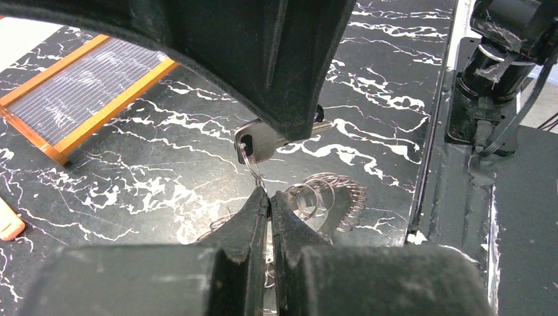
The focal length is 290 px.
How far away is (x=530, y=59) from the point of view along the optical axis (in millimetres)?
280

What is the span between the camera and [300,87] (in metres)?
0.120

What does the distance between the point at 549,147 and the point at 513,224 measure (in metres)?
0.114

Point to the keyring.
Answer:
(323, 197)

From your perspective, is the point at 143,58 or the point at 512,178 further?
the point at 143,58

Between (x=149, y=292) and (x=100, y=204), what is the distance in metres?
0.356

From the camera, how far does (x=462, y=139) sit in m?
0.323

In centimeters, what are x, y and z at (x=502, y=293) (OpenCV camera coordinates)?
(19.4, 11.2, 23.8)

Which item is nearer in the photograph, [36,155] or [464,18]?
[36,155]

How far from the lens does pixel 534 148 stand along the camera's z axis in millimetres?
311

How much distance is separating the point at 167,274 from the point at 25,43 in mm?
738

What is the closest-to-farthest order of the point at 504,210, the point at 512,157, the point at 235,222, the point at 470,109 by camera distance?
the point at 235,222
the point at 504,210
the point at 512,157
the point at 470,109

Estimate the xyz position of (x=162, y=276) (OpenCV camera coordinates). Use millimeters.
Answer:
(-12, 13, 31)

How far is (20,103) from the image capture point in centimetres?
42.7

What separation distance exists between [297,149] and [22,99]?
1.410ft

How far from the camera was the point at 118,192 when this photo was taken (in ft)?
1.100

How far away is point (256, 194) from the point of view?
0.134m

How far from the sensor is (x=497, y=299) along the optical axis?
235mm

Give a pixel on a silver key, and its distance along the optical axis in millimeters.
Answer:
[259, 141], 141 millimeters
